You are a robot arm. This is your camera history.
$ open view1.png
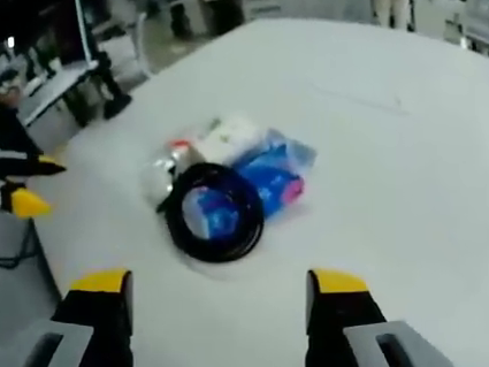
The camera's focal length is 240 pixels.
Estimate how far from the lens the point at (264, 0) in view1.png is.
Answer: 231.9 cm
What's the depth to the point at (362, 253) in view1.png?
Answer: 23.9 cm
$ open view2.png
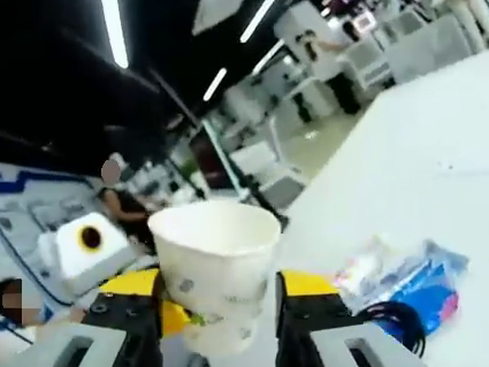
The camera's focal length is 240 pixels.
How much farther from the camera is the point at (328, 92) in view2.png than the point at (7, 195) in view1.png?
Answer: 365.9 cm
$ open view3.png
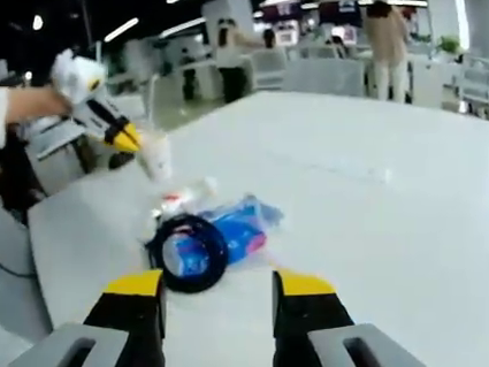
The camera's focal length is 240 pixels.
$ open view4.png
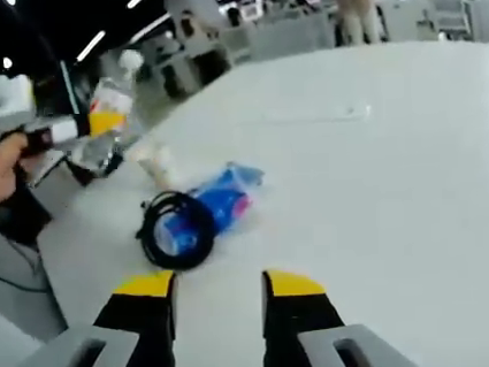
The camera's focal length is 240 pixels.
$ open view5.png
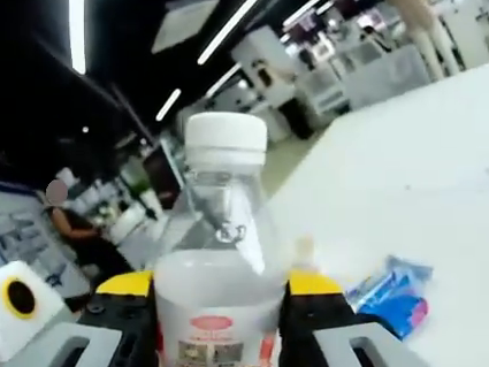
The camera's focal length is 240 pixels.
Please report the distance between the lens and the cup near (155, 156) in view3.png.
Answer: 38.6 cm
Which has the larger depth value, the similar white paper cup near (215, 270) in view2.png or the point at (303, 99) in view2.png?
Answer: The point at (303, 99) in view2.png
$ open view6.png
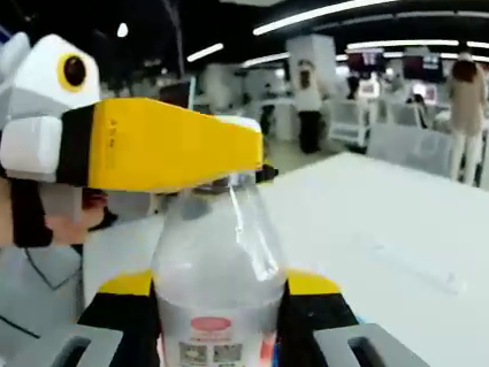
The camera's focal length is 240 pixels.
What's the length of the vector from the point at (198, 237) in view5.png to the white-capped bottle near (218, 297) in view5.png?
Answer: 2.2 cm
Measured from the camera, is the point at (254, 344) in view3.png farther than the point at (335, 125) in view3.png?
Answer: No
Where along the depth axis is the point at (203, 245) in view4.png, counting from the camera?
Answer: 30.9 cm
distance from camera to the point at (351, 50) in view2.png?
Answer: 245.2 cm
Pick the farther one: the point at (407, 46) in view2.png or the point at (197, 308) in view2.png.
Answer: The point at (407, 46) in view2.png
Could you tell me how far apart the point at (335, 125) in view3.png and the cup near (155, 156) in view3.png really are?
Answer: 54.8 cm
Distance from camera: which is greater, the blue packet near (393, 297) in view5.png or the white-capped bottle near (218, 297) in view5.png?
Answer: The blue packet
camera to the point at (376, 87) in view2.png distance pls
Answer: 260.9 cm
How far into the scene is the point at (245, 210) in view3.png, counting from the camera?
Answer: 35.9 cm
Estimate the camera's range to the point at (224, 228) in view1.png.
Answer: 28.0 cm
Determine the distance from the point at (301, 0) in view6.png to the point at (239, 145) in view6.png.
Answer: 470.4 cm
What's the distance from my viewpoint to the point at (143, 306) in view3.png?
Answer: 7.1 cm
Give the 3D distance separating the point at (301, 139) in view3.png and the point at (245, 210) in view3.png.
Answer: 36.6 cm
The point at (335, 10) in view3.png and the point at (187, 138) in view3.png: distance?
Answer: 314.1 cm
